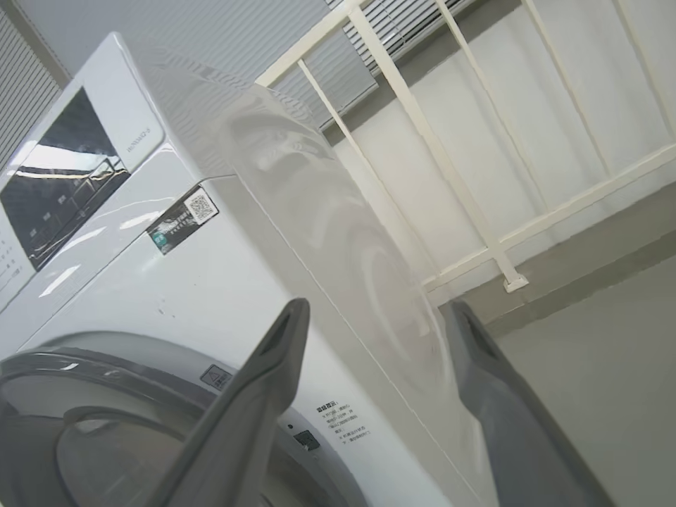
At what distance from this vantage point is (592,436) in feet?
2.050

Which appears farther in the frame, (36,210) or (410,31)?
(410,31)

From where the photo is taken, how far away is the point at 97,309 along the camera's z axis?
12.54 inches

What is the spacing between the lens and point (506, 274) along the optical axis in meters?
1.059

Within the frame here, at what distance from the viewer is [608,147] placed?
92.8 cm

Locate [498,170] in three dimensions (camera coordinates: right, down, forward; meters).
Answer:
(0.488, -0.251, 1.027)

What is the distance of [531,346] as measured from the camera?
3.107ft

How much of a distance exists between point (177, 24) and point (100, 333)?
3.377 ft

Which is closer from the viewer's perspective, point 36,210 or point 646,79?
point 36,210

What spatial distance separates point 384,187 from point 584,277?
2.086ft

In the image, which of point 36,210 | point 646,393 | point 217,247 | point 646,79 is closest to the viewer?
point 217,247

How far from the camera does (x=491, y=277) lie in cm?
113.5

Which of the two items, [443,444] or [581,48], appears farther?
[581,48]

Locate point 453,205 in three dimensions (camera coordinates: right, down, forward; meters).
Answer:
(0.362, -0.149, 1.073)

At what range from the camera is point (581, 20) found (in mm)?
841

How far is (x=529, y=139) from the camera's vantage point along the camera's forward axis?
38.51 inches

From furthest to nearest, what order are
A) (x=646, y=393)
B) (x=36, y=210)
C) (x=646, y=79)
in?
(x=646, y=79) → (x=646, y=393) → (x=36, y=210)

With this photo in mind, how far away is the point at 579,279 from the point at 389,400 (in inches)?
35.13

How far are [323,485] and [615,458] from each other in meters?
0.593

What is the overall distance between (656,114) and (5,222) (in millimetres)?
1344

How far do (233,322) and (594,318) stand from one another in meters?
0.969

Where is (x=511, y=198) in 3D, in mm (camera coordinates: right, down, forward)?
(535, -171, 1043)

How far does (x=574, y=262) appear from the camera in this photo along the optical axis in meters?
1.007
